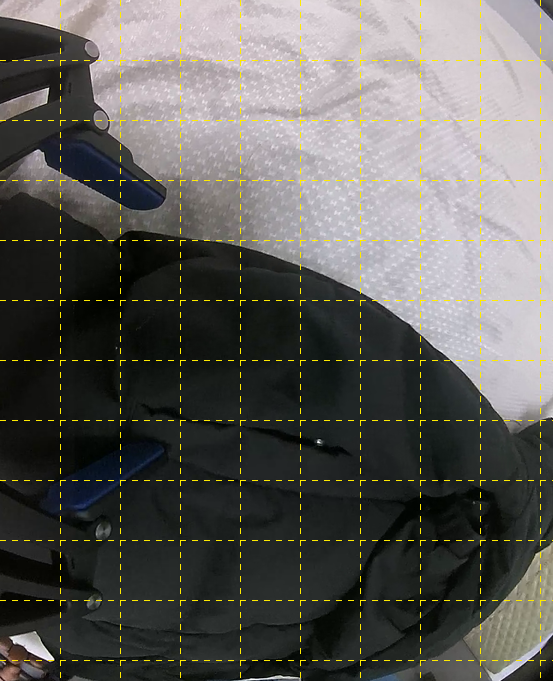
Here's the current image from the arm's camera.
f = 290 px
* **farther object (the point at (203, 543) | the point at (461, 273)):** The point at (461, 273)
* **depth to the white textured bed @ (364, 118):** 0.136 m
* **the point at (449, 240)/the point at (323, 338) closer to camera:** The point at (323, 338)
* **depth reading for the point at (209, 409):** 0.107 m
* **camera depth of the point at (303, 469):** 0.123 m
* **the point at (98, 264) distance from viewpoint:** 0.095 m
